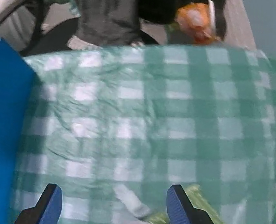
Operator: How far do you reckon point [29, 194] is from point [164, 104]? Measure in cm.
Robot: It comes to 23.6 cm.
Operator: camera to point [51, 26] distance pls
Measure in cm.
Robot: 139.1 cm or so.
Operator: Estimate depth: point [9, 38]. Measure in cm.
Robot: The depth is 103.2 cm.
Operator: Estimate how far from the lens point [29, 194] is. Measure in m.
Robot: Roughly 0.280 m from the viewpoint.
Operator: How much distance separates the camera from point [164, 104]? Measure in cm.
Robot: Roughly 31.2 cm.
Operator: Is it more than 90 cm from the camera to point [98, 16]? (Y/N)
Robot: N
